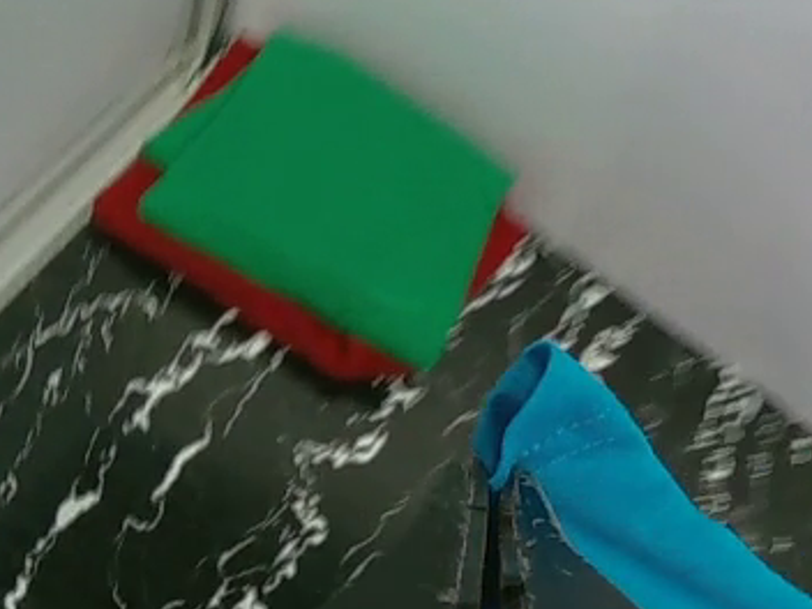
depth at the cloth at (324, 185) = 633 millimeters
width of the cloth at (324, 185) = 219 millimeters
